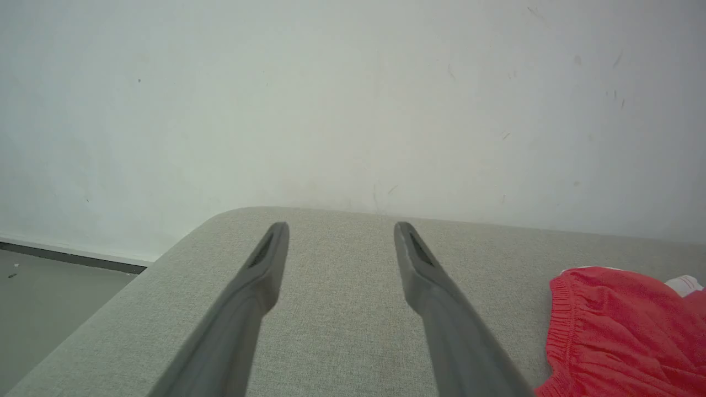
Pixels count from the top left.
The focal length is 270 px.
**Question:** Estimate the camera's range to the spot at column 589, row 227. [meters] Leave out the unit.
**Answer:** 0.548

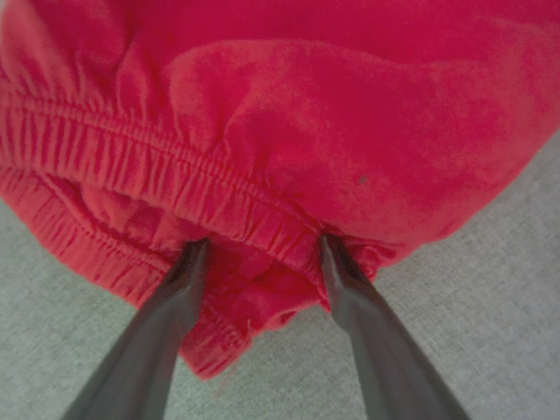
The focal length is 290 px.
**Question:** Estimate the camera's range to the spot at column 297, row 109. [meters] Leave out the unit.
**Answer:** 0.088

